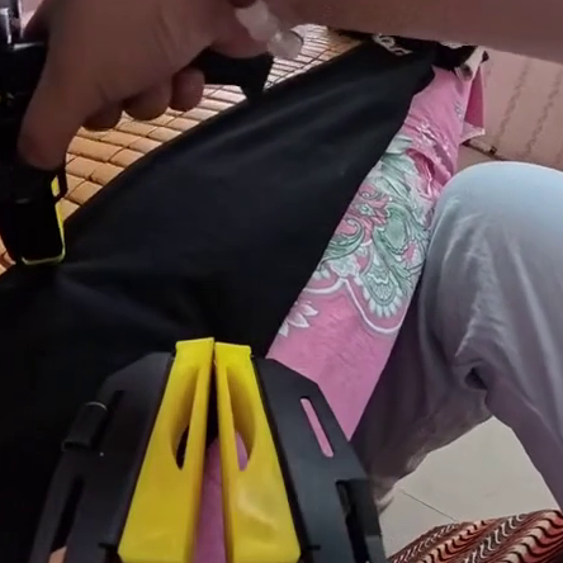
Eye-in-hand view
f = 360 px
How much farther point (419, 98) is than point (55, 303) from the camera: 0.262 metres.
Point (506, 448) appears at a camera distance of 0.790 metres.
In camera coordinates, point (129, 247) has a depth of 0.227 metres.
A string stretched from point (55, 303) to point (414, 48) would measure 0.682 metres.
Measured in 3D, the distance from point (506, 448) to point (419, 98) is 0.854 metres.
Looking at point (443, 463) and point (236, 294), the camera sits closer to point (236, 294).
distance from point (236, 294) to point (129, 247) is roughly 0.081 metres
